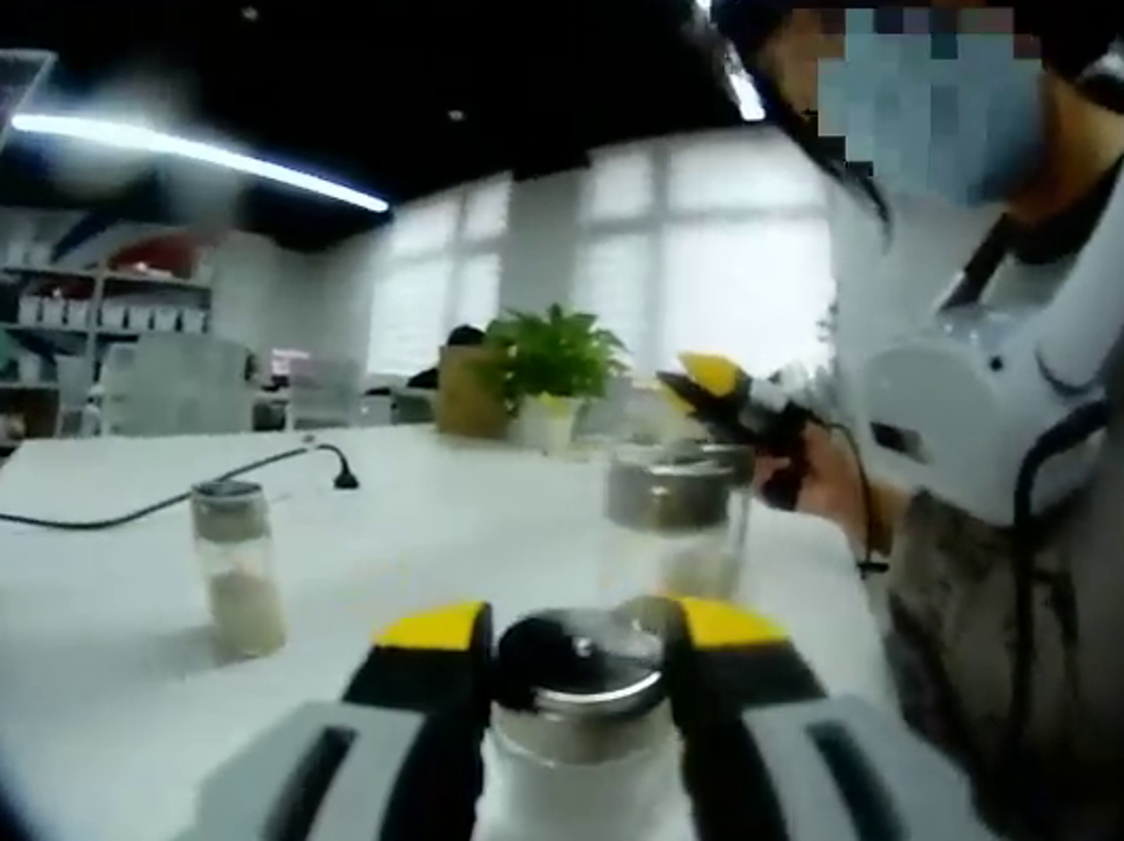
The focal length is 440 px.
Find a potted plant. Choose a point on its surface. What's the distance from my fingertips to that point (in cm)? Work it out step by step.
Where the fingertips would meet: pixel (572, 579), depth ≈ 12.4 cm
Potted plant: pixel (559, 359), depth ≈ 109.2 cm
Ahead = object depth - fingertip depth = 109.2 - 12.4 = 96.8 cm
Right of the fingertips ≈ -5.0 cm
Down from the fingertips ≈ -17.1 cm
Straight-line distance = √(ahead² + right² + down²) = √(96.8² + (-5.0)² + (-17.1)²) = 98.4 cm
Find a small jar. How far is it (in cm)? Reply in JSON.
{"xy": [228, 508], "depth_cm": 16.1}
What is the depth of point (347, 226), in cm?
450.4
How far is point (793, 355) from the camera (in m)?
2.346
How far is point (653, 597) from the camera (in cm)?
16.2
